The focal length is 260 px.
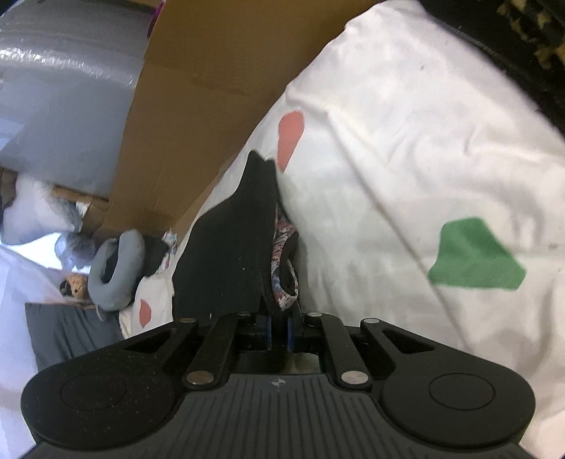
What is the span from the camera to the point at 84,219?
652 millimetres

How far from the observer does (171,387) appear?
48 millimetres

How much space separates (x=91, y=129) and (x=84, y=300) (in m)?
0.613

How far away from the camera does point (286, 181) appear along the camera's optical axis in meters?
0.250

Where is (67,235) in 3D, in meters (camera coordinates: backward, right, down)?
(-0.642, -0.682, -0.013)

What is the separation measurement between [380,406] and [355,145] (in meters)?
0.177

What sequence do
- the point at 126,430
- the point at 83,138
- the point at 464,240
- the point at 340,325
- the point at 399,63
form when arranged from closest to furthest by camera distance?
the point at 126,430
the point at 340,325
the point at 464,240
the point at 399,63
the point at 83,138

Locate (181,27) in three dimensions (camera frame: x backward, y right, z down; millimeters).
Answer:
(-211, -114, -242)

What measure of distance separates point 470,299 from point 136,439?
0.444 ft

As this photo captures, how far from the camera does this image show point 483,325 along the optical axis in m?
0.091

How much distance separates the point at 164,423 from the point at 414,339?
0.220ft

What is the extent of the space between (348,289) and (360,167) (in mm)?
85

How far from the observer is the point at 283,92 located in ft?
1.087

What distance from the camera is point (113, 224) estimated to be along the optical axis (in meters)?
0.693

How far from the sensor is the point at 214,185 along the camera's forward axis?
531 millimetres

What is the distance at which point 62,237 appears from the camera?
0.637 meters

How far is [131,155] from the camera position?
46.4 centimetres

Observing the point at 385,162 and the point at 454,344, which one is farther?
the point at 385,162

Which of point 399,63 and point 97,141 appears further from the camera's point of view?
point 97,141

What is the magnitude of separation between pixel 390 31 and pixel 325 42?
0.113 m

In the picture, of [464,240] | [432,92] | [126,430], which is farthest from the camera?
[432,92]

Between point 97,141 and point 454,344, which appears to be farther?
point 97,141

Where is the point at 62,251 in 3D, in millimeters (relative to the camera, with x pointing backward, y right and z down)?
(-642, -714, 38)
